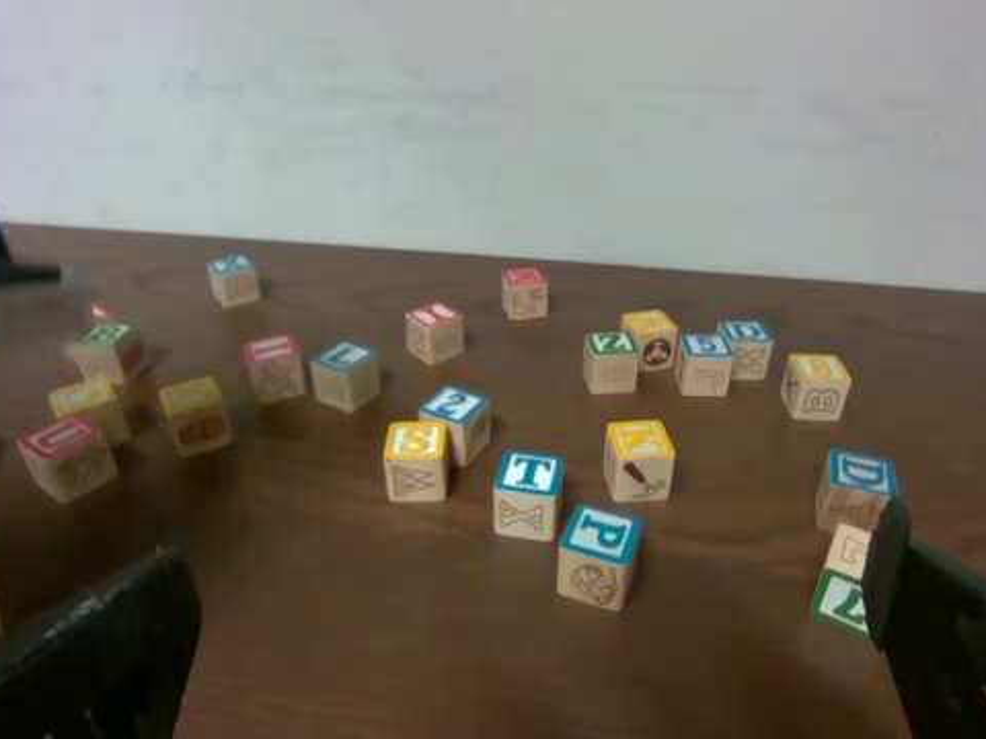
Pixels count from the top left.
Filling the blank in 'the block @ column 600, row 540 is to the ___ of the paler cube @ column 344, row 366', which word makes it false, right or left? left
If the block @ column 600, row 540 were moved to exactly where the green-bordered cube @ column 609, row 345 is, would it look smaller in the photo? yes
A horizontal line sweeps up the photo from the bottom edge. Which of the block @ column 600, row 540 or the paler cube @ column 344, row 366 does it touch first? the block
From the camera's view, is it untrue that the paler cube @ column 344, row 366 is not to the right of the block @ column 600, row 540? no
